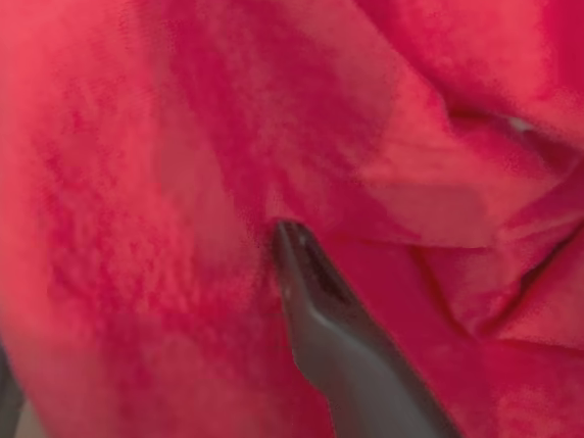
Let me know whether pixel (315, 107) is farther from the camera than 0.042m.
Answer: Yes.
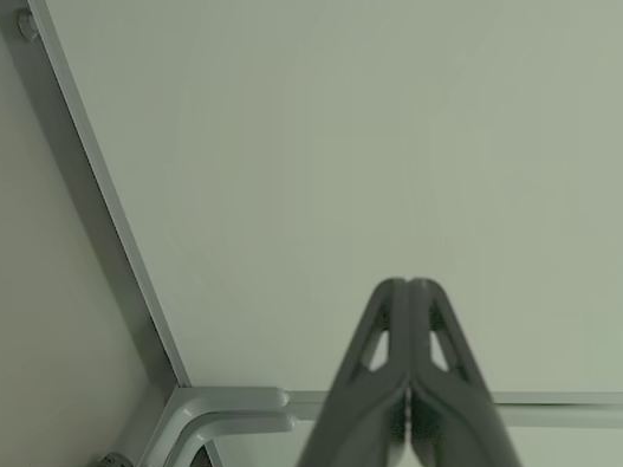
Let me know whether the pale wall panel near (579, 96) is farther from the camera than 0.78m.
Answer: No.
